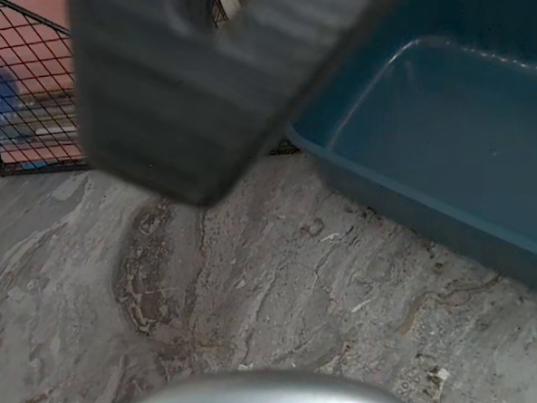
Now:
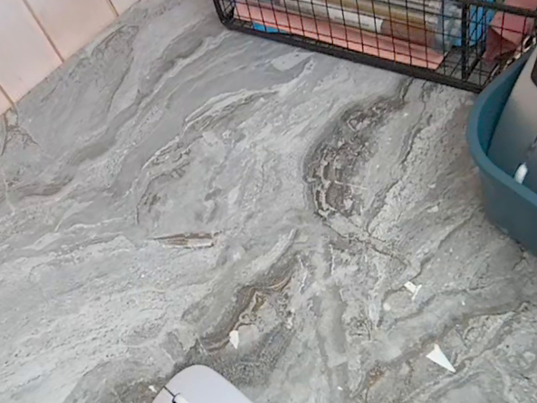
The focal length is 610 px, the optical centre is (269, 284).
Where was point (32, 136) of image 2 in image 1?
out of view
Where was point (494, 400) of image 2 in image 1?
out of view
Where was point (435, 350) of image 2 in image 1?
out of view
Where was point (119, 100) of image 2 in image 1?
out of view
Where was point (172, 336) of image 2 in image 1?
out of view
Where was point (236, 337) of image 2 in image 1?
out of view
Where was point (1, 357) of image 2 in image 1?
out of view
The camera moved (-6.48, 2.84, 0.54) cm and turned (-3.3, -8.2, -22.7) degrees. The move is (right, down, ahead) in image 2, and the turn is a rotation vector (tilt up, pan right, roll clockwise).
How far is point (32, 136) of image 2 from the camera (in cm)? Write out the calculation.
Same point in image 1: out of view, so can't triangulate
Depth ≈ 56.1 cm
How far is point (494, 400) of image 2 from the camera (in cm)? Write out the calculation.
Same point in image 1: out of view, so can't triangulate
Depth ≈ 33.7 cm
